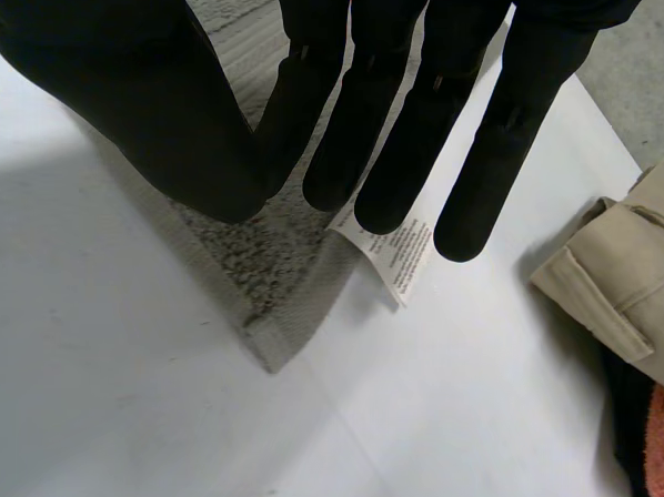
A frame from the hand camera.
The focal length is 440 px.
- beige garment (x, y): 627,272
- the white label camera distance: 18.8cm
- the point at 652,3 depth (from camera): 46.7cm
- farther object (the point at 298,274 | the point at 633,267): the point at 633,267
